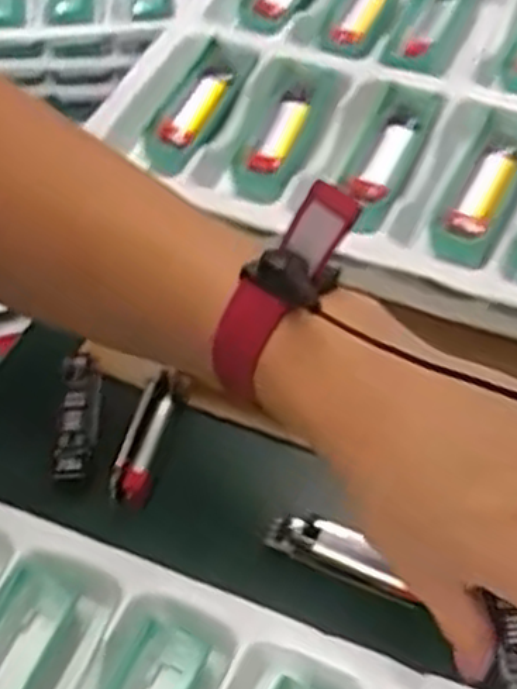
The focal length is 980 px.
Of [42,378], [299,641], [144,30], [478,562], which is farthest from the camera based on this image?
[144,30]

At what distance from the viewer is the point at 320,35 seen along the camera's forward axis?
529 mm

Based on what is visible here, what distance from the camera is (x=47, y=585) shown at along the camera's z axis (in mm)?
384

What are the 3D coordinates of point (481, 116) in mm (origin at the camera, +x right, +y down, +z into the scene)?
(106, -108, 487)

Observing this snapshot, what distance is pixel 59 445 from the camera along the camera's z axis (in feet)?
1.40

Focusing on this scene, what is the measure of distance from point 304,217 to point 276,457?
14.7 cm

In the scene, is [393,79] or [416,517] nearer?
[416,517]

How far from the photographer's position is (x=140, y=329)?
1.229ft

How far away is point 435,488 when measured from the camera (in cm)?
30.8

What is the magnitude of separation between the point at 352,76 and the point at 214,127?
0.240 ft

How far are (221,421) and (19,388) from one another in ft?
0.31

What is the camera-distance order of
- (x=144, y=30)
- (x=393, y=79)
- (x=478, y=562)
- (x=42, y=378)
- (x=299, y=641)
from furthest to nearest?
(x=144, y=30)
(x=393, y=79)
(x=42, y=378)
(x=299, y=641)
(x=478, y=562)

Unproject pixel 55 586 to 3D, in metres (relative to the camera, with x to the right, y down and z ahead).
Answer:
(-0.082, 0.098, 0.385)

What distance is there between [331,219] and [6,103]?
135 millimetres

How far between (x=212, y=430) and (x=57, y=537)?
9.8cm

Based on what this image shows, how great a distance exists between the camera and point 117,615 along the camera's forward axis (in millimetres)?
371

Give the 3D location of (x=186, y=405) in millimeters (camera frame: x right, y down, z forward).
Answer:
(-34, 29, 454)

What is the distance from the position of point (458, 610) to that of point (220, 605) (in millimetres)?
91

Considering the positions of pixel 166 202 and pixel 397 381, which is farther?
pixel 166 202

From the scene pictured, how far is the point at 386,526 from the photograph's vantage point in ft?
1.06

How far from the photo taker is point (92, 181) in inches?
14.39

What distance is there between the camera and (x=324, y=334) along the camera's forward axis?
0.32 metres

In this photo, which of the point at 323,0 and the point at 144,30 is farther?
the point at 144,30
